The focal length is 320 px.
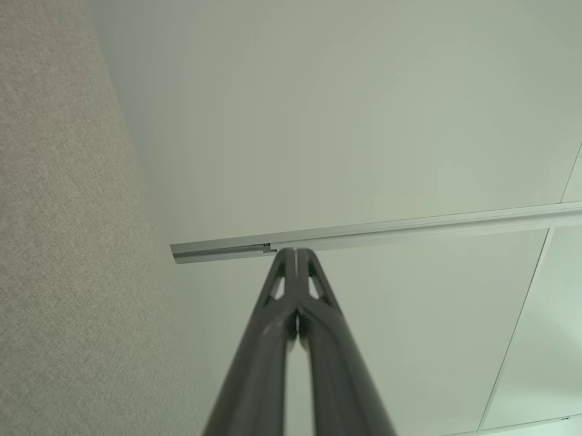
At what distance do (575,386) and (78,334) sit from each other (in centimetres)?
172.5

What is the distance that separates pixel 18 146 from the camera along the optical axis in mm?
202

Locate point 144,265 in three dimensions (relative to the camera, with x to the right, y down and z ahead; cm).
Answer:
(-16.3, 5.3, 35.4)

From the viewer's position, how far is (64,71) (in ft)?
0.868

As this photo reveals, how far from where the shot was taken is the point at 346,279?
0.851m

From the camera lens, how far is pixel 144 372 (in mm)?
308

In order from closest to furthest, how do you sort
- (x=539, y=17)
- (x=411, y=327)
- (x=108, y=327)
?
(x=108, y=327), (x=539, y=17), (x=411, y=327)

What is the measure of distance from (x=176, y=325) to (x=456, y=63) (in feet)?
2.231

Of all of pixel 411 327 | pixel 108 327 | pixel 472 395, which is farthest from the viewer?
pixel 472 395

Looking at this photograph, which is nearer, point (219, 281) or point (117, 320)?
point (117, 320)

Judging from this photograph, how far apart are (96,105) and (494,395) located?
1.533 meters

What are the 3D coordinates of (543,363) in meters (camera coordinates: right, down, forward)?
(0.932, 0.536, 1.072)

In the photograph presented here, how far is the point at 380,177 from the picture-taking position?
0.720m

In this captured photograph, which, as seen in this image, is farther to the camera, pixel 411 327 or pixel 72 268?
pixel 411 327

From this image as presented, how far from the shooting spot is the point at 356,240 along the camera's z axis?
0.797 meters

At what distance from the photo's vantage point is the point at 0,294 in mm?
171

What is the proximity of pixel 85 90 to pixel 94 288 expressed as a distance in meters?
0.182

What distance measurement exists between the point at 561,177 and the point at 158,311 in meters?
0.903

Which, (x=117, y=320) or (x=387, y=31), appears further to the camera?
(x=387, y=31)

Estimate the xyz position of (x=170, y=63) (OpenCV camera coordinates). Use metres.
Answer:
(-0.221, -0.286, 0.598)

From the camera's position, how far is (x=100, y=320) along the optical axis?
0.253 meters

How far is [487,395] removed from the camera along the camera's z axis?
115.4 centimetres

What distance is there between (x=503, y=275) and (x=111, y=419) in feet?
3.215
